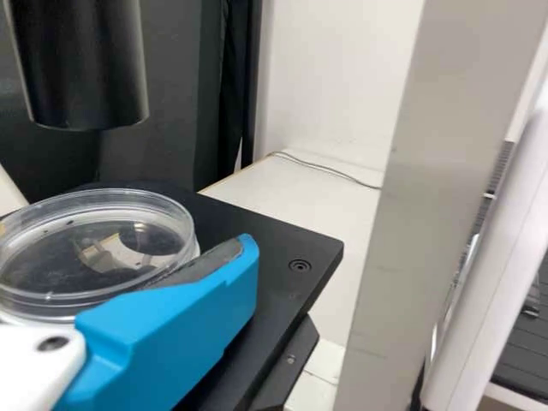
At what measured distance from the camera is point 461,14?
0.271 feet

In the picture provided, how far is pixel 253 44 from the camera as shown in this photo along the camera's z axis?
990 millimetres

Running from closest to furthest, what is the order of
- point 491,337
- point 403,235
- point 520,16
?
point 520,16, point 403,235, point 491,337

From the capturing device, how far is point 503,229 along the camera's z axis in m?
0.147

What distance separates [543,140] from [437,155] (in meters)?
0.064

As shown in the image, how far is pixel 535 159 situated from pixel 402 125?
0.069 m

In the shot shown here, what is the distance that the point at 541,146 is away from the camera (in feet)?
0.441

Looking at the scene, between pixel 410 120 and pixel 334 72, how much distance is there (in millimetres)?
916

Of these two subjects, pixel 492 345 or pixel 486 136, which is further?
pixel 492 345

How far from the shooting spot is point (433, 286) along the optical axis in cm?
11.7

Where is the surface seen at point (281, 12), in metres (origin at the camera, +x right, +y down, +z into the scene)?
(0.019, -0.473, 0.954)

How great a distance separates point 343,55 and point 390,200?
0.899m

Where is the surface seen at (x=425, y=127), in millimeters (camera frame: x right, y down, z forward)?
(38, -19, 96)

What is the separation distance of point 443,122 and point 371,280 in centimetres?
5.8

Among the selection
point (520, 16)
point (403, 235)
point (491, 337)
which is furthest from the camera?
point (491, 337)

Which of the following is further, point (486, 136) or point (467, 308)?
point (467, 308)

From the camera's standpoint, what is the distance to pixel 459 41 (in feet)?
0.278

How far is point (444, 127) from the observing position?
0.307 ft

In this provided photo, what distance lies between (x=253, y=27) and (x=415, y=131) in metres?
0.976

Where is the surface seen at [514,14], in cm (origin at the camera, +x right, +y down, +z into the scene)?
(4.8, -3.8, 7.7)

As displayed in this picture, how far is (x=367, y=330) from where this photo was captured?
13.9 cm

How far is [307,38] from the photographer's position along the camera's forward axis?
0.951m
